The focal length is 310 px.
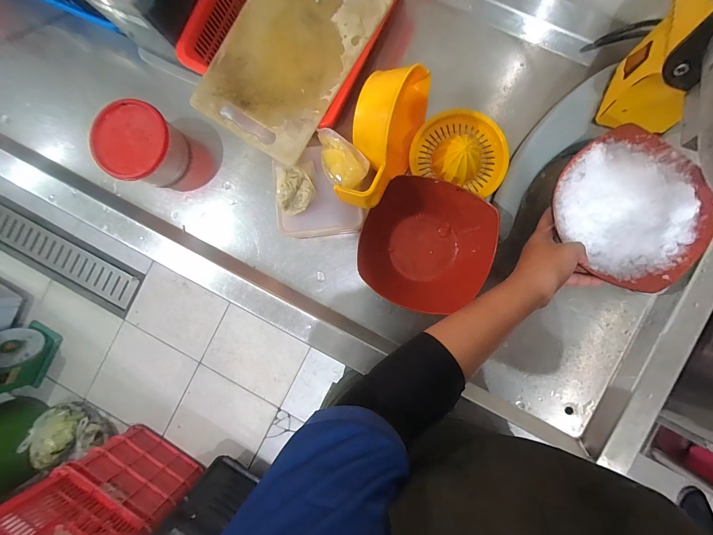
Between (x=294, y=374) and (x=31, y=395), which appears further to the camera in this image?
(x=31, y=395)

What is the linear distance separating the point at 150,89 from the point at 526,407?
803mm

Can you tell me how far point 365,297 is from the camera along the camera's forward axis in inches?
18.62

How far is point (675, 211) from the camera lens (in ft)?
1.11

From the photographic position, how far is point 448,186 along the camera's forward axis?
41.4 cm

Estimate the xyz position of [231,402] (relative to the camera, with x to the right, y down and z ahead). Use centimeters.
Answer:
(-60.6, 65.8, 151.1)

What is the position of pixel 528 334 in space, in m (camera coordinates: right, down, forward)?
(0.249, 0.097, 0.450)

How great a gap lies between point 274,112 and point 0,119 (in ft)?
1.75

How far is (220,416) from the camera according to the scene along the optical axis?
5.053 feet

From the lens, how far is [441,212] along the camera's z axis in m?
0.44

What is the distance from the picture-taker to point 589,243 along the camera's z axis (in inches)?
14.56

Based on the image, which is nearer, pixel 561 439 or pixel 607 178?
pixel 607 178

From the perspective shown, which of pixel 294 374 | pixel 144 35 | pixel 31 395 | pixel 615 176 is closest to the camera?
pixel 615 176

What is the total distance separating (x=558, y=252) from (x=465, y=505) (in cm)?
25.3

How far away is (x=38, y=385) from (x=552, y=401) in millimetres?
2648

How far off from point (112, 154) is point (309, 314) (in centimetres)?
35.5

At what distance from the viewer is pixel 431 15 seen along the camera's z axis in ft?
1.59

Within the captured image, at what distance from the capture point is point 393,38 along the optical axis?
20.01 inches

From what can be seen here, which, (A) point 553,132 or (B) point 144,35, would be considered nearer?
(A) point 553,132

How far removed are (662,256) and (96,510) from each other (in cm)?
179.4

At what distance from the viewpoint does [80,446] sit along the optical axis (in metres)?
1.61

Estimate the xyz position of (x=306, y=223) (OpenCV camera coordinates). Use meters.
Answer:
(-0.069, -0.061, 0.429)

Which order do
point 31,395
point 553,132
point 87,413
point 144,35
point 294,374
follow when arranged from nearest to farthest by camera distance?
point 553,132 < point 144,35 < point 294,374 < point 87,413 < point 31,395
